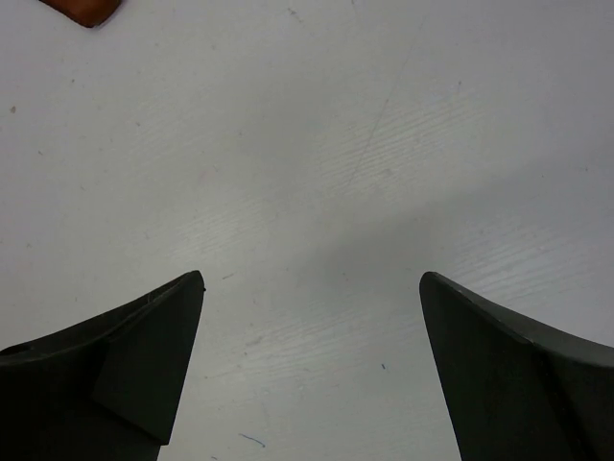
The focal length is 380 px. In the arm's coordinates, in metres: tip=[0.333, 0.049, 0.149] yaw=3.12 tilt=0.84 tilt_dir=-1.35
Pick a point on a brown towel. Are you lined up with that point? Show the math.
Brown towel: at (90, 16)
Spot straight below the gripper: (361, 248)
Offset right in the picture ≈ -0.218 m
Offset up in the picture ≈ 0.184 m
Picture right, in the arm's axes = (cos(yaw), sin(yaw)) = (cos(3.12), sin(3.12)) = (-1.000, 0.022)
Picture up, in the arm's axes = (-sin(yaw), cos(yaw)) = (-0.022, -1.000)
Move = offset right × picture right + offset up × picture up = -0.218 × (-1.000, 0.022) + 0.184 × (-0.022, -1.000) = (0.214, -0.189) m
New position = tip + move = (0.333, 0.049) + (0.214, -0.189) = (0.547, -0.140) m
Distance to move = √(0.214² + (-0.189)²) = 0.286 m
Lined up (within 0.02 m)? 0.286 ≥ 0.02, so no
